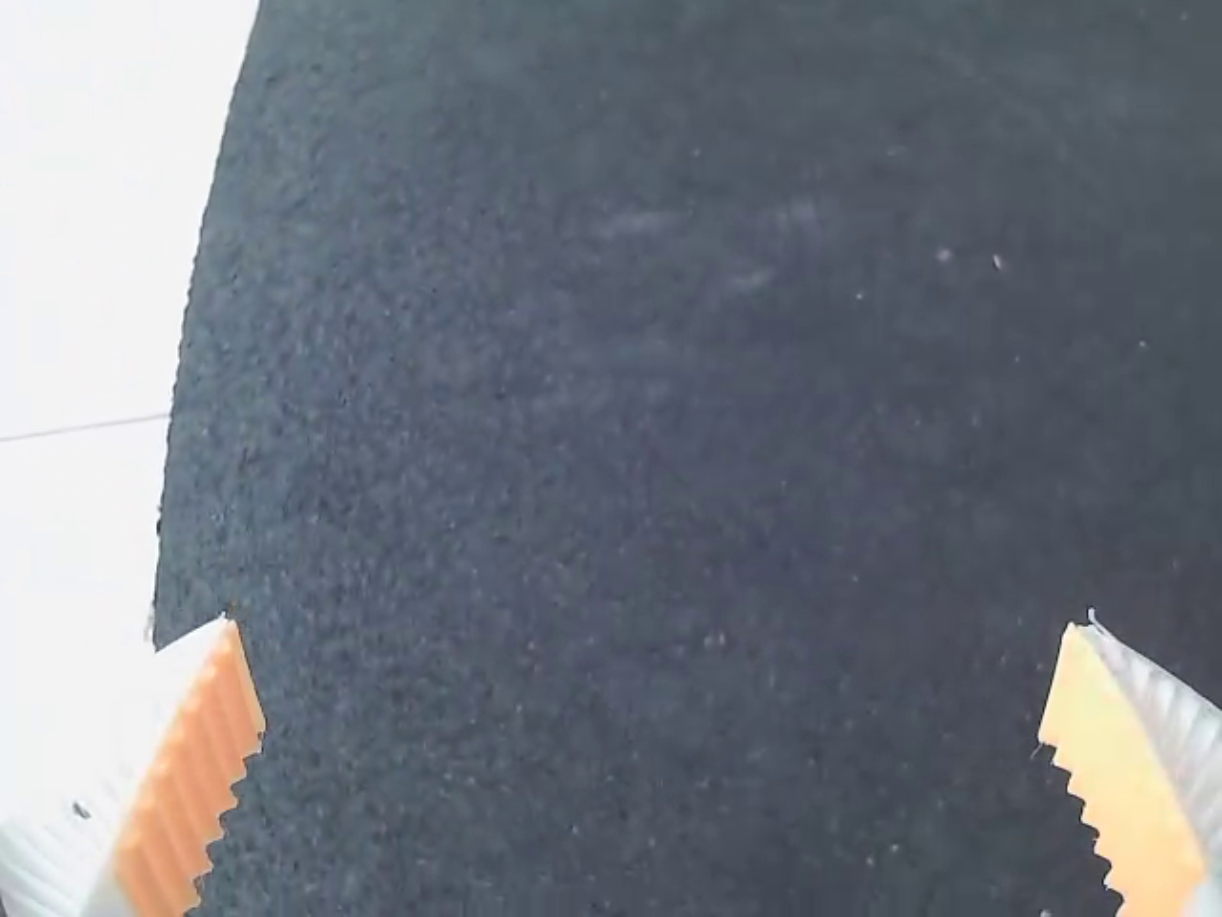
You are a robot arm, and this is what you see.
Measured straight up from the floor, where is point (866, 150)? 0.0 centimetres
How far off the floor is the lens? 32.5 centimetres
